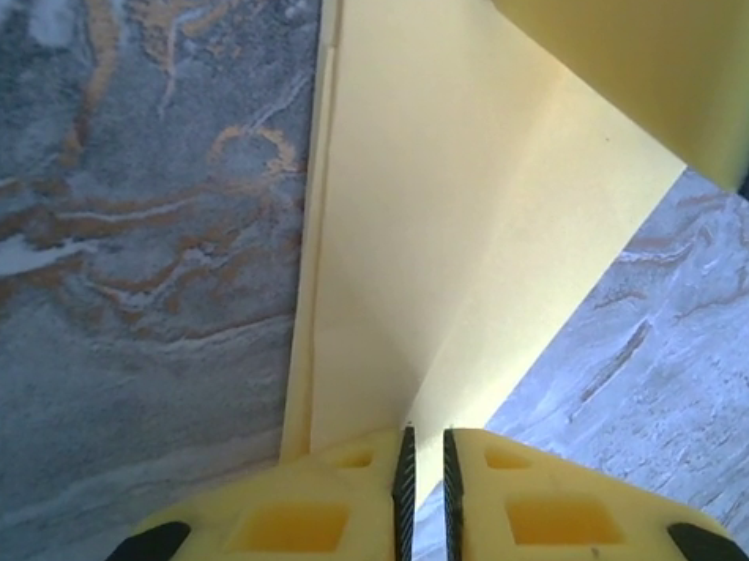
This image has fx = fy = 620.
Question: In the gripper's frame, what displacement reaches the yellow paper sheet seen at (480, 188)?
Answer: Right: 7 mm, up: 38 mm, forward: 16 mm

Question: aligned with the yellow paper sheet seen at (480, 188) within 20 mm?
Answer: No

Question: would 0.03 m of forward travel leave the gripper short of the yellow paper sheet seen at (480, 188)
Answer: No

